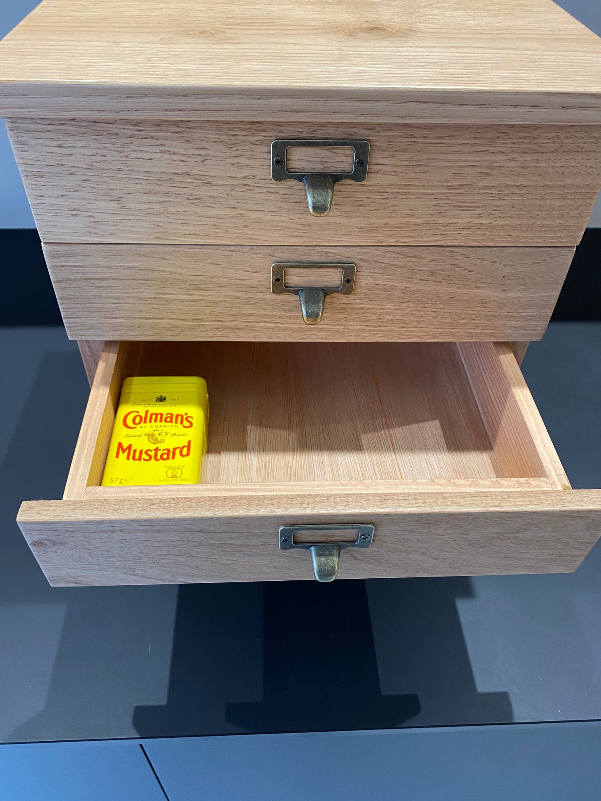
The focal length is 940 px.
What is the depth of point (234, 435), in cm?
70.6
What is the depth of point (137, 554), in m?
0.547
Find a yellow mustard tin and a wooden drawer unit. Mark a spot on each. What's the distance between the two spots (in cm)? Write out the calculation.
Yellow mustard tin: pixel (159, 432), depth ≈ 64.3 cm
Wooden drawer unit: pixel (268, 316), depth ≈ 61.0 cm
Difference in the image plane ≈ 10.8 cm
Depth difference = 64.3 - 61.0 = 3.3 cm
Distance = √(difference in the image plane² + depth difference²) = √(10.8² + 3.3²) = 11.3 cm
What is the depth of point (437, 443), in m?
0.709
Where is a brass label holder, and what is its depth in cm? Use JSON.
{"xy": [320, 179], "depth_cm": 54.6}
